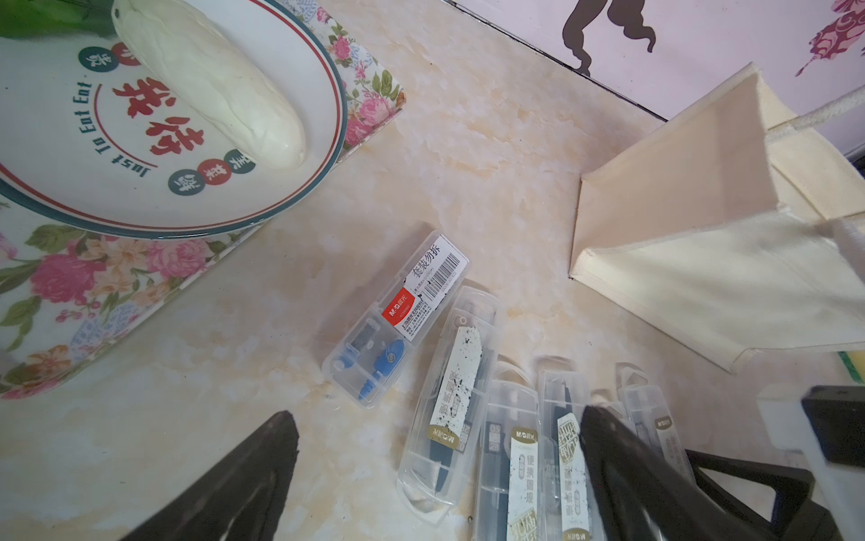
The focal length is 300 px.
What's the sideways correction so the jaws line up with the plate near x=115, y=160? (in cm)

18.8 centimetres left

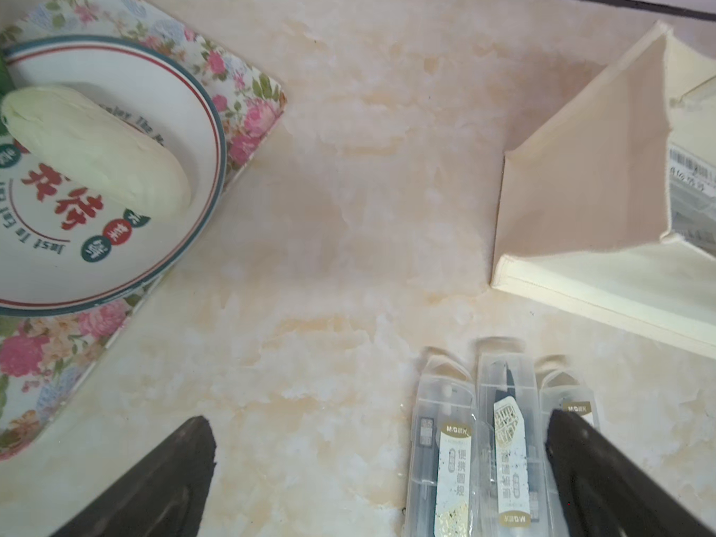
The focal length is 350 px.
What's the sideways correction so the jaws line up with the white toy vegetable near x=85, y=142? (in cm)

17.9 centimetres left

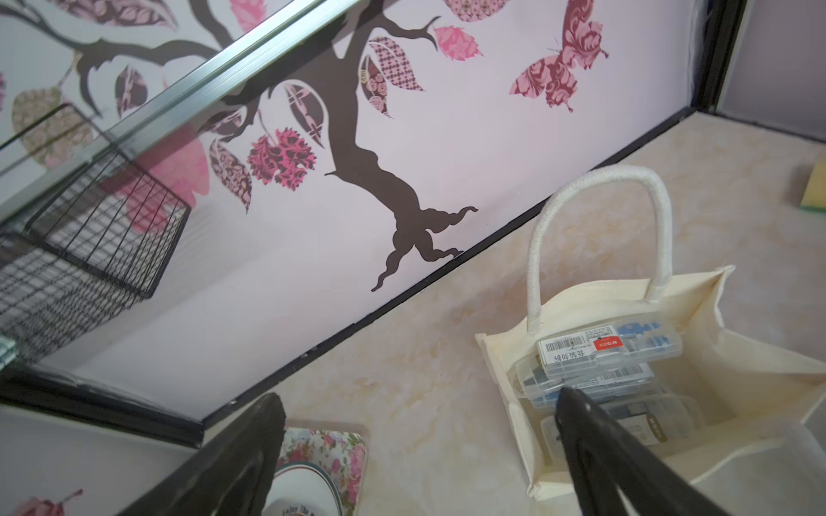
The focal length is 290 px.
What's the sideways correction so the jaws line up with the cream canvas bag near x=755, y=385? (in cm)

27.0 centimetres right

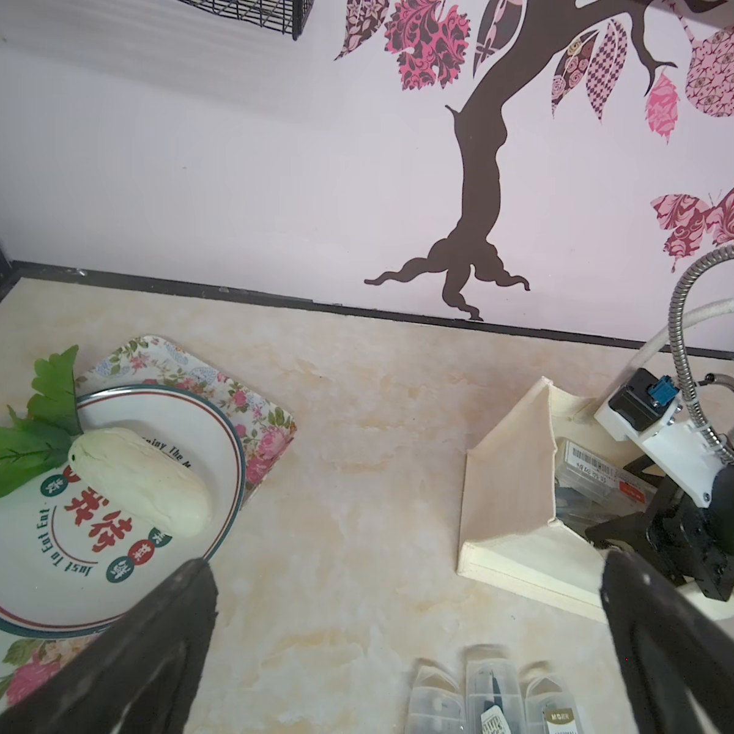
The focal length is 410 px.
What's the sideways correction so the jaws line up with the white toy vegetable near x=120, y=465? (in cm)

22.2 centimetres left

